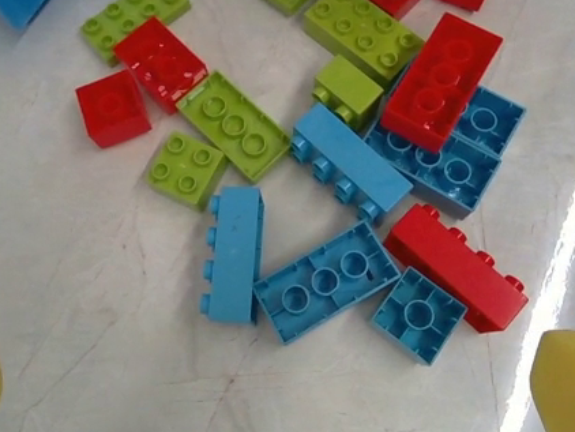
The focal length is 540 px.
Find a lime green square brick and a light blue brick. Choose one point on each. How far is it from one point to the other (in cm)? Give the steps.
Lime green square brick: pixel (184, 171), depth ≈ 27.8 cm
Light blue brick: pixel (348, 269), depth ≈ 25.9 cm
Offset in the image plane ≈ 9.4 cm
Depth offset = 27.8 - 25.9 = 1.9 cm
Distance = √(offset in the image plane² + depth offset²) = √(9.4² + 1.9²) = 9.6 cm
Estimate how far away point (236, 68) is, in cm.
31.8
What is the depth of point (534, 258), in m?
0.267
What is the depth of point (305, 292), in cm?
25.0
